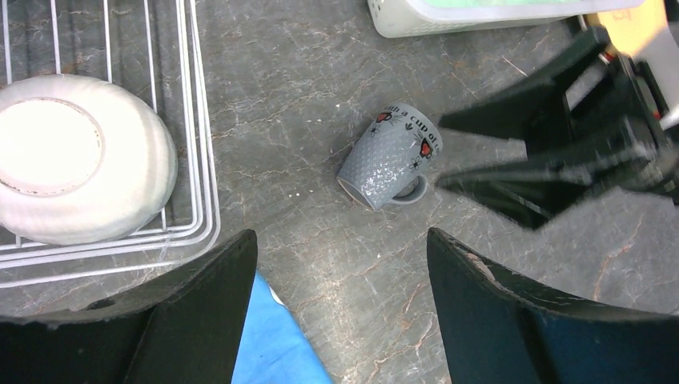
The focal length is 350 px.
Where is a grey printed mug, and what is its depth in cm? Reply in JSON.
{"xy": [397, 148], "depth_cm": 30.0}
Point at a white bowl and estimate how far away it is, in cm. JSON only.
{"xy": [88, 154], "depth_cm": 19.3}
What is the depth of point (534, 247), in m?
0.43
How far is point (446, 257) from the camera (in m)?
0.12
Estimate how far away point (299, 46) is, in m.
0.34
